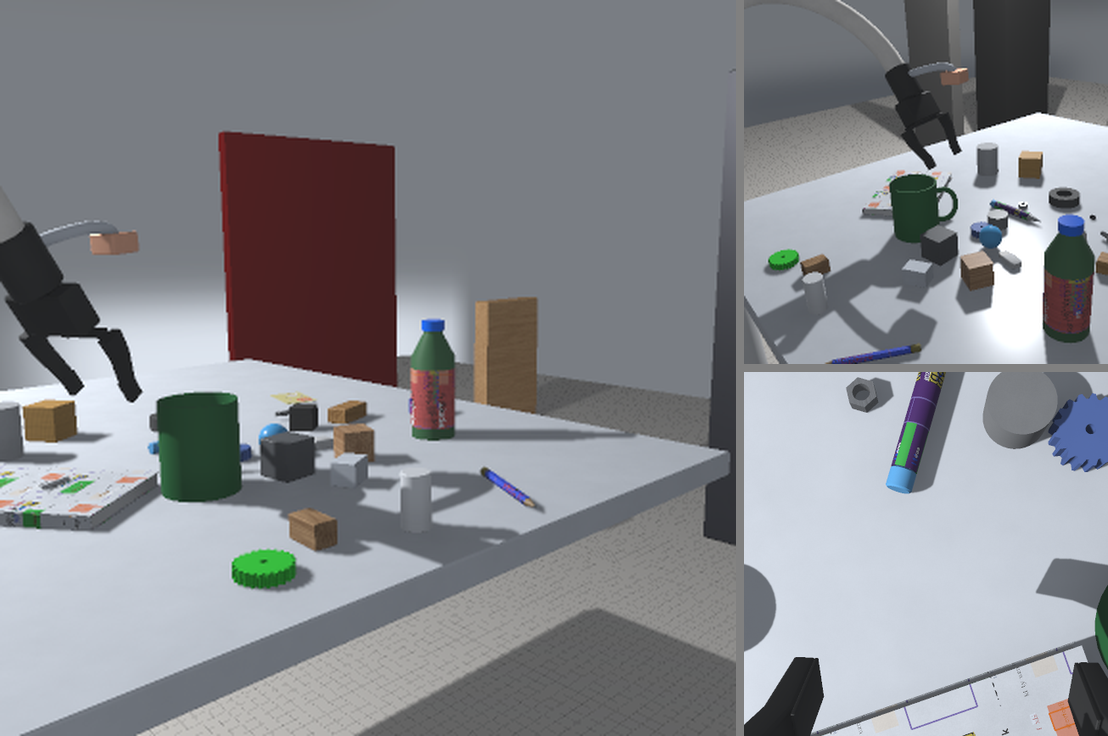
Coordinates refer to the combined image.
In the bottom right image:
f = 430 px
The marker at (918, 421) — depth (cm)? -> It's 24.3 centimeters away.
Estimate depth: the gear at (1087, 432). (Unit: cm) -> Approximately 24.0 centimeters.
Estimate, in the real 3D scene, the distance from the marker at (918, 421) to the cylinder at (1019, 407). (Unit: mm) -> I'd say 56 millimeters.
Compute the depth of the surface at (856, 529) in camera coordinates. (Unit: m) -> I'd say 0.255 meters.
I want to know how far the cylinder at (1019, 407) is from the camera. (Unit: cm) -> The cylinder at (1019, 407) sits about 23.3 centimeters away.
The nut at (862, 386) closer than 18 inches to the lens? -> Yes
